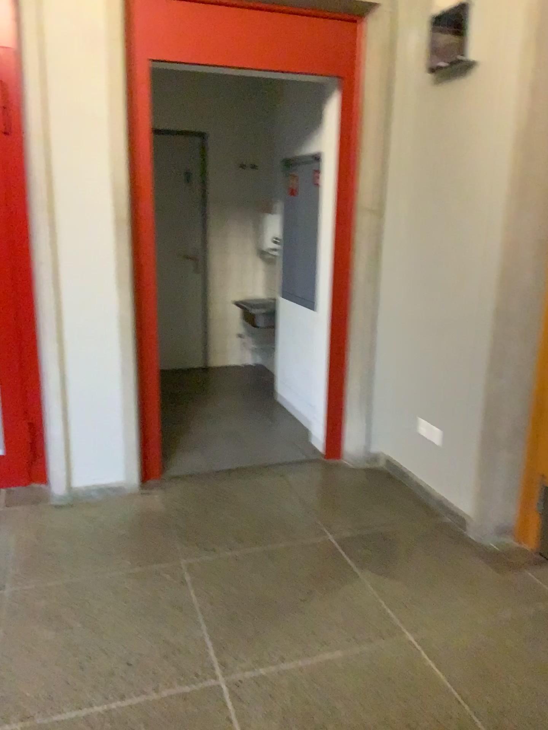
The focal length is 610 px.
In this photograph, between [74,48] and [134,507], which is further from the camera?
[134,507]

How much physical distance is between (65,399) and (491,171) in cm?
218

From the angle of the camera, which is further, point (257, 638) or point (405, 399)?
point (405, 399)

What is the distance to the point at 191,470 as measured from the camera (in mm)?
3402

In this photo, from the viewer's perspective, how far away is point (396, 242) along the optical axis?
3252 mm

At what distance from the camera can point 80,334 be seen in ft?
9.45

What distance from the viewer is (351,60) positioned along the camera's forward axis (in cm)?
306

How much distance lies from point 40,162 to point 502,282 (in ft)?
6.71

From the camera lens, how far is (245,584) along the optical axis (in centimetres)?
238

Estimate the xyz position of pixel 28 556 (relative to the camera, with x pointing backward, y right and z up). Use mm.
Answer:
(-2527, -1015, -827)

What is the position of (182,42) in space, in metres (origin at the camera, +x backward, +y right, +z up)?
(-2.81, -0.42, 1.45)

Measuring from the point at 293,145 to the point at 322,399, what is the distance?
69.4 inches

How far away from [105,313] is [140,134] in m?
0.85

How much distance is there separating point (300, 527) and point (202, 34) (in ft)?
7.68

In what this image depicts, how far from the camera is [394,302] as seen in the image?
3.33 meters

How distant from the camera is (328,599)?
2303mm

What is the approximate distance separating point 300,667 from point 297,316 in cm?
260

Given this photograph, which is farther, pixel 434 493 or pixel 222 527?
pixel 434 493

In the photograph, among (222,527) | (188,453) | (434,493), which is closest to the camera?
(222,527)

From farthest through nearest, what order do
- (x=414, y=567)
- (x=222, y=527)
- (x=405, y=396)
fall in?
(x=405, y=396), (x=222, y=527), (x=414, y=567)

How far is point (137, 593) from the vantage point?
2311mm

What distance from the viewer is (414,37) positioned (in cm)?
292

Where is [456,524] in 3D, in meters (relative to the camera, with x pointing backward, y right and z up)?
(-2.88, 0.87, -0.80)
